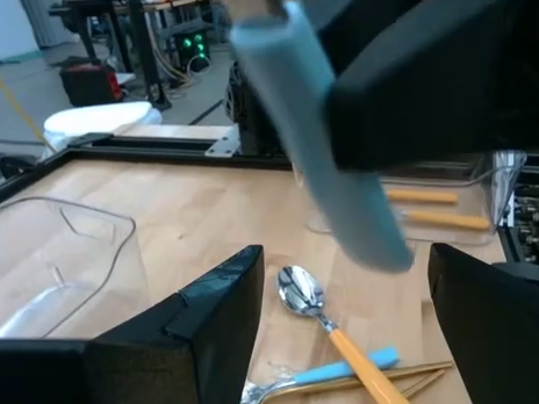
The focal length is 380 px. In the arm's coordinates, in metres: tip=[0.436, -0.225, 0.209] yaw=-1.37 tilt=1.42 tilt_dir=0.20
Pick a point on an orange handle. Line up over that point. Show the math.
Orange handle: pixel (371, 375)
Where the gripper would land: below the picture
Offset right in the picture ~ 0.037 m
Offset up in the picture ~ 0.100 m
Picture right, in the arm's axes = (cos(yaw), sin(yaw)) = (cos(-1.37), sin(-1.37)) = (0.199, -0.980)
Picture up, in the arm's axes = (-sin(yaw), cos(yaw)) = (0.980, 0.199)
Move = offset right * picture right + offset up * picture up = 0.037 * (0.199, -0.980) + 0.100 * (0.980, 0.199) = (0.105, -0.016) m
Target = tip + move = (0.436, -0.225) + (0.105, -0.016) = (0.541, -0.241) m
Distance to move = sqrt(0.105**2 + (-0.016)**2) = 0.106 m
Lined up before moving (within 0.02 m)? 0.106 >= 0.02, so no
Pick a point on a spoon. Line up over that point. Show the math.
Spoon: pixel (299, 288)
Where the gripper would land: below the picture
Offset right in the picture ~ -0.020 m
Offset up in the picture ~ 0.199 m
Picture right, in the arm's axes = (cos(yaw), sin(yaw)) = (cos(-1.37), sin(-1.37)) = (0.199, -0.980)
Picture up, in the arm's axes = (-sin(yaw), cos(yaw)) = (0.980, 0.199)
Move = offset right * picture right + offset up * picture up = -0.020 * (0.199, -0.980) + 0.199 * (0.980, 0.199) = (0.191, 0.059) m
Target = tip + move = (0.436, -0.225) + (0.191, 0.059) = (0.627, -0.166) m
Distance to move = sqrt(0.191**2 + 0.059**2) = 0.200 m
Lined up before moving (within 0.02 m)? 0.200 >= 0.02, so no
